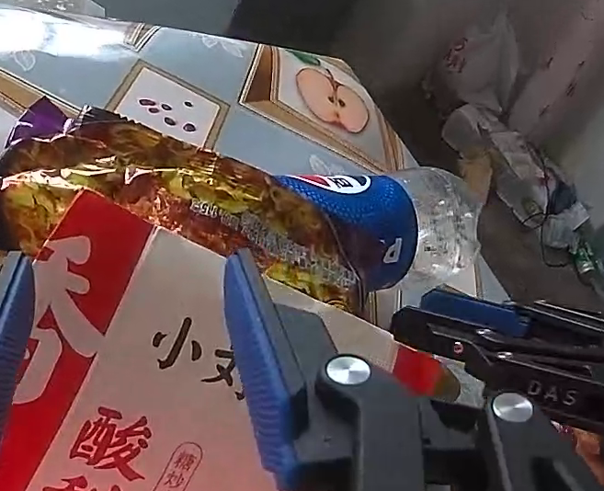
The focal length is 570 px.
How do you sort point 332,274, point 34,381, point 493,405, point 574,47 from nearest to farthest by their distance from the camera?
point 493,405, point 34,381, point 332,274, point 574,47

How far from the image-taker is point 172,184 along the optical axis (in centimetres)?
20.2

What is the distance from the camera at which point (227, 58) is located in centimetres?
39.7

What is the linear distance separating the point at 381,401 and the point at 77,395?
0.111 meters

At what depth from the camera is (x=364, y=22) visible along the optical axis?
4.751 feet

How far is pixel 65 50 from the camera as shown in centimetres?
31.8

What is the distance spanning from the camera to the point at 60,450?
155 mm

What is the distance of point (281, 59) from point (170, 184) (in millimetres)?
266

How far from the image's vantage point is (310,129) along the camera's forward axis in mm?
392

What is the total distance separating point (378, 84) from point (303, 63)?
1.114 metres

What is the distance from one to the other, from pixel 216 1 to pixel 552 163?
129.6 centimetres

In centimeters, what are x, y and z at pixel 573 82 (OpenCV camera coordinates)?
(82.9, -41.6, 148.8)

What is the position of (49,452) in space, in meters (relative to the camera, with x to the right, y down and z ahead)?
(-0.072, 0.067, 0.153)

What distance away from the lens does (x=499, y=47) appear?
1513mm

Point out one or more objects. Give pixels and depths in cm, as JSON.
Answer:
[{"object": "Pepsi bottle", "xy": [389, 224], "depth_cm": 26.9}]

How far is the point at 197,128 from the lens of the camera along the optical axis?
33.6 cm

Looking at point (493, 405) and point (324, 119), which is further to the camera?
point (324, 119)

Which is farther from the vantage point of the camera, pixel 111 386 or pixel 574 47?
pixel 574 47
